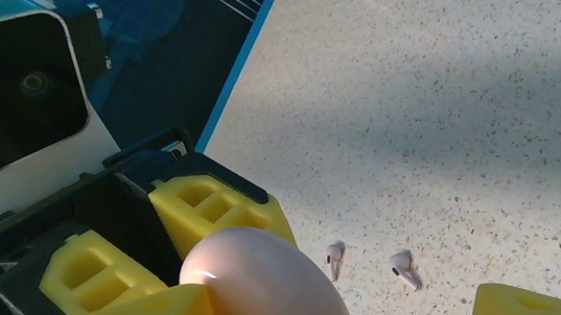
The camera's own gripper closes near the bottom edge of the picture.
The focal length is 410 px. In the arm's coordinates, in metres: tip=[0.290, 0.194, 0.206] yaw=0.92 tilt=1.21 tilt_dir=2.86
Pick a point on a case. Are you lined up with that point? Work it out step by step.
Case: pixel (277, 299)
Spot straight below the gripper: (341, 304)
Offset right in the picture ≈ -0.005 m
Offset up in the picture ≈ -0.001 m
Picture right, in the arm's axes = (cos(yaw), sin(yaw)) = (cos(0.92), sin(0.92)) = (0.606, 0.796)
Picture up, in the arm's axes = (-sin(yaw), cos(yaw)) = (-0.796, 0.606)
Move = offset right × picture right + offset up × picture up = -0.005 × (0.606, 0.796) + (-0.001) × (-0.796, 0.606) = (-0.002, -0.005) m
New position = tip + move = (0.290, 0.194) + (-0.002, -0.005) = (0.288, 0.189) m
Distance to move = √((-0.002)² + (-0.005)²) = 0.005 m
Lined up (within 0.02 m)? 0.005 < 0.02, so yes
